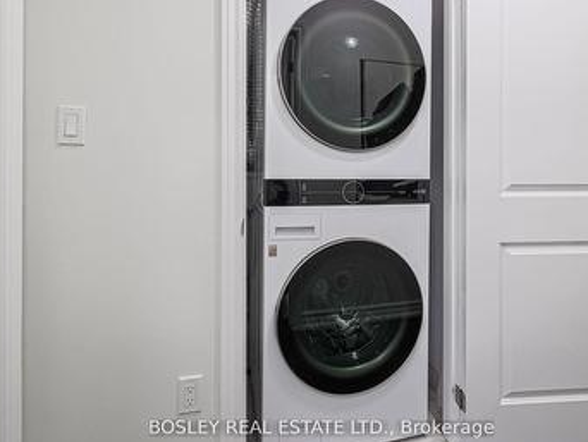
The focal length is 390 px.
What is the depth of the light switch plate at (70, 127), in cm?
111.8
